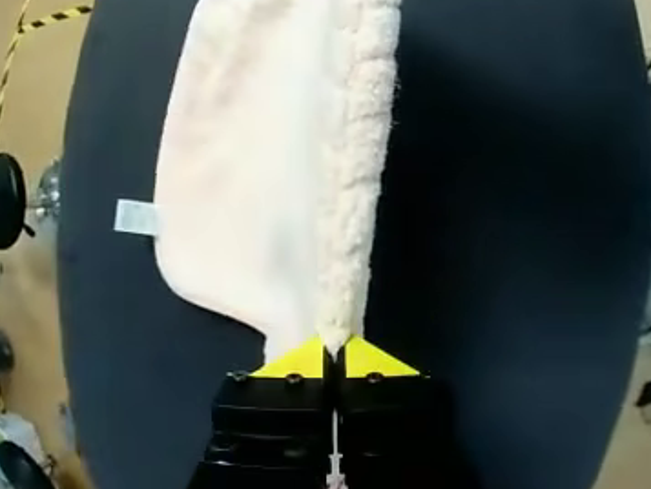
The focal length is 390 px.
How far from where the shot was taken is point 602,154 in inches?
12.06

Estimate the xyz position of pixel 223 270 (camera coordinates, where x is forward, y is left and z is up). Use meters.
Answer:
(0.365, 0.098, -0.027)

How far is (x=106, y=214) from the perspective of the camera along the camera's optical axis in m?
0.386

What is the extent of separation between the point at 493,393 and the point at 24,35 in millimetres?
2181

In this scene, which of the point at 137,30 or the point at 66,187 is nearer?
the point at 137,30

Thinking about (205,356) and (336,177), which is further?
(205,356)

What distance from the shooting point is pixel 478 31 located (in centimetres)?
31.4

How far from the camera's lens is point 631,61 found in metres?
0.288

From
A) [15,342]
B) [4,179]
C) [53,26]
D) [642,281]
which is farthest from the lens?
[15,342]

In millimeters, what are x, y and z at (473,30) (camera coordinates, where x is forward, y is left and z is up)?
(314, -146, 204)

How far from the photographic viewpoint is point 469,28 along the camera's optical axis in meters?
0.314

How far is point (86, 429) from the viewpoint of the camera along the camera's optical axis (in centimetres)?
42.2

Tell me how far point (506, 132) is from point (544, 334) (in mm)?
201

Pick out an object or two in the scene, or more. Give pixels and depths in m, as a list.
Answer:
- towel [278, 137]: 0.348 m

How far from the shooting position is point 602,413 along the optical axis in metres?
0.327

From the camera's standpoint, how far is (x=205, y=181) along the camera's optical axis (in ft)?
1.185

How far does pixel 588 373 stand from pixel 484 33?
14.51 inches

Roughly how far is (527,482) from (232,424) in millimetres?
439
